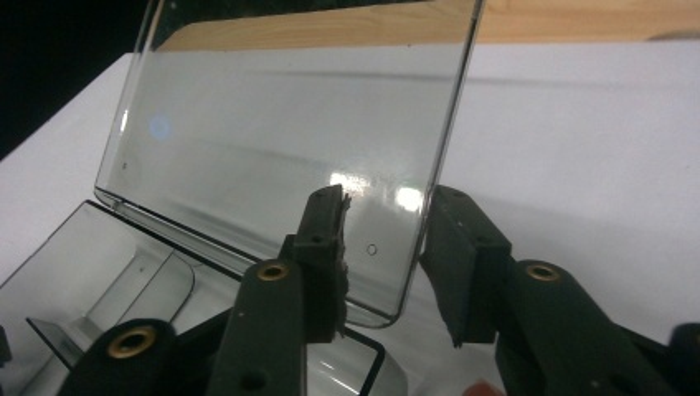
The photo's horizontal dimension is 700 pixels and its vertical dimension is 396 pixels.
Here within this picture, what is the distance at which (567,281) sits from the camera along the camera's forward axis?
2.57 inches

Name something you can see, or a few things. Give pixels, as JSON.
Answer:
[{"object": "lid", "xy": [289, 139]}]

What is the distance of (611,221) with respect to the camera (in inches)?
5.43

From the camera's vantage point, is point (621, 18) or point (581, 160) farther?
point (621, 18)

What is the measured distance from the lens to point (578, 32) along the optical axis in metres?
0.238

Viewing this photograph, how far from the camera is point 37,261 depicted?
0.572ft

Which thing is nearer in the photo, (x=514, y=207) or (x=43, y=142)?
(x=514, y=207)

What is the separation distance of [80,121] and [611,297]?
1.524 ft

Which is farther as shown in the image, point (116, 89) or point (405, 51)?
point (116, 89)

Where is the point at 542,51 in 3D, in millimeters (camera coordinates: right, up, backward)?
(112, 84, -206)

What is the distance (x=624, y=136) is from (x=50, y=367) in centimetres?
29.8

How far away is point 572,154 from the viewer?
16.1cm

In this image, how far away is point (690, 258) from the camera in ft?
0.402

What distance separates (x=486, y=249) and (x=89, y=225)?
8.04 inches

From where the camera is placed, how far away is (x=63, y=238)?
0.594 feet

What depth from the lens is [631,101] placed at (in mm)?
167

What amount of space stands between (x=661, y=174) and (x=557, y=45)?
10.1 cm

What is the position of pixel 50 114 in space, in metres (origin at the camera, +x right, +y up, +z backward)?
(-0.391, 0.109, -0.466)
